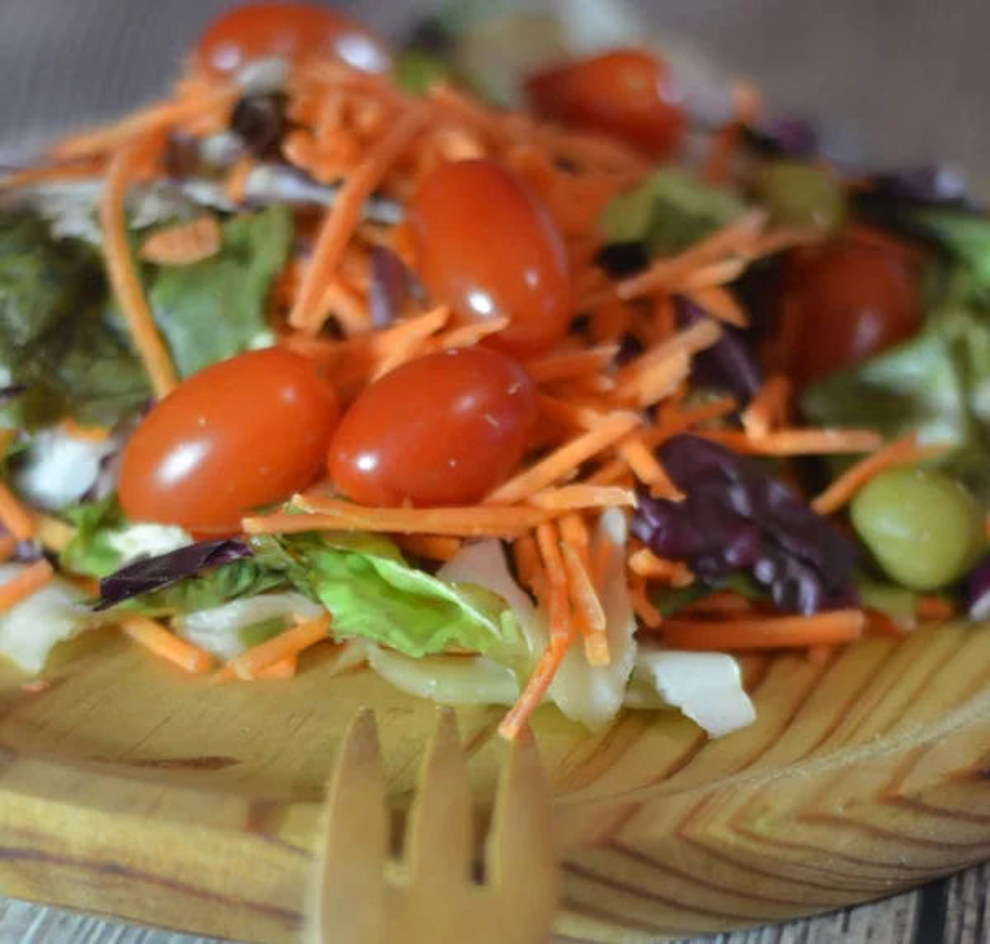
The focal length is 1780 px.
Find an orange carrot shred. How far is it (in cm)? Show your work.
Pixel: (129, 274)
Edges: (113, 159), (155, 393)
Size in pixels = sqrt((155 - 113)^2 + (393 - 159)^2) = 238 px
Actual size: about 3.3 cm
Depth = focal length * actual size / size in pixels = 1780 * 3.3 / 238 = 24.7 cm
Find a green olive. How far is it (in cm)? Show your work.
Pixel: (919, 527)
Edges: (863, 489), (971, 561)
Size in pixels = sqrt((971 - 863)^2 + (561 - 489)^2) = 130 px
Actual size: about 1.7 cm
Depth = focal length * actual size / size in pixels = 1780 * 1.7 / 130 = 23.3 cm
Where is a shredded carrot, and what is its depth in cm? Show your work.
Pixel: (398, 519)
Edges: (246, 519), (556, 515)
Size in pixels = sqrt((556 - 246)^2 + (519 - 515)^2) = 310 px
Actual size: about 3.7 cm
Depth = focal length * actual size / size in pixels = 1780 * 3.7 / 310 = 21.2 cm
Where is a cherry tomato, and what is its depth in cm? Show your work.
Pixel: (230, 443)
Edges: (122, 507), (325, 383)
Size in pixels = sqrt((325 - 122)^2 + (507 - 383)^2) = 238 px
Actual size: about 3.0 cm
Depth = focal length * actual size / size in pixels = 1780 * 3.0 / 238 = 22.4 cm
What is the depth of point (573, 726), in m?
0.213
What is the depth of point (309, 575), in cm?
21.9
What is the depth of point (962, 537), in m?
0.237
